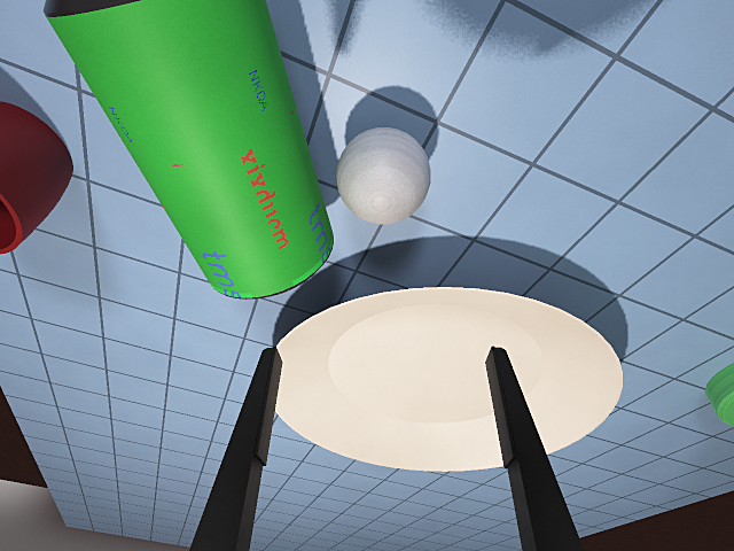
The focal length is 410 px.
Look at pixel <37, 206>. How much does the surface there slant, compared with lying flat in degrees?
89°
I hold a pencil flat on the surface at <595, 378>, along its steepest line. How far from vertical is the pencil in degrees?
57°
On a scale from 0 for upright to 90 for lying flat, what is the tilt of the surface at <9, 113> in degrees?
13°
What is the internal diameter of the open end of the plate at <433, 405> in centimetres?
24.9cm
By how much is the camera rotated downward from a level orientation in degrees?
45°
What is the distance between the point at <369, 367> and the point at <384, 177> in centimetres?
19.5cm
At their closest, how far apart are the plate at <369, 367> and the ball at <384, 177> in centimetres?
4.3cm
